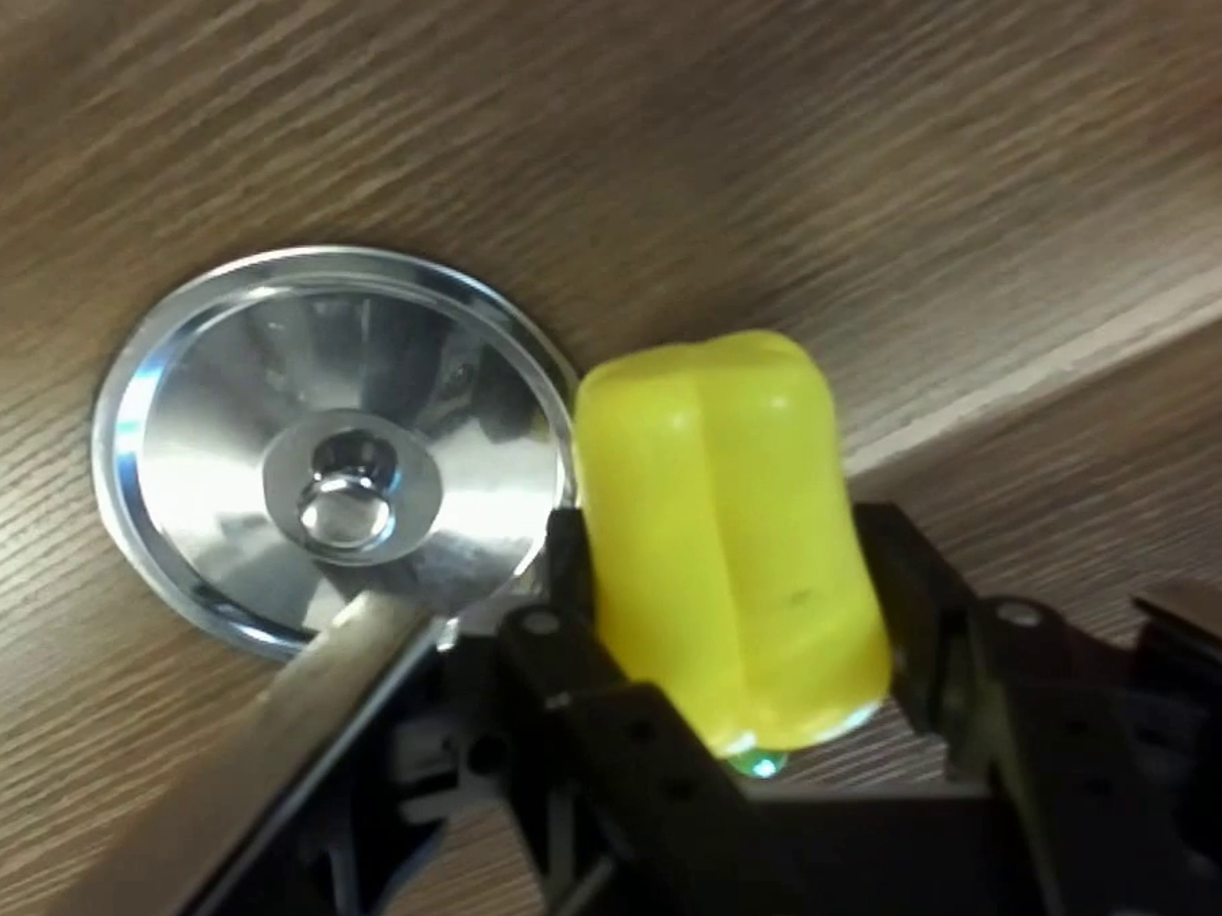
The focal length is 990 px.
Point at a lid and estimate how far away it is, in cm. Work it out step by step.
Pixel: (236, 462)
Opposite edges: (99, 503), (572, 374)
Size in the image = sqrt((572 - 99)^2 + (503 - 374)^2) = 490 px
Physical size: about 9.8 cm
Depth = focal length * physical size / size in the image = 990 * 9.8 / 490 = 19.8 cm
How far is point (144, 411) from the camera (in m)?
0.190
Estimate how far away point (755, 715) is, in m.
0.126
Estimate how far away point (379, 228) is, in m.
0.175
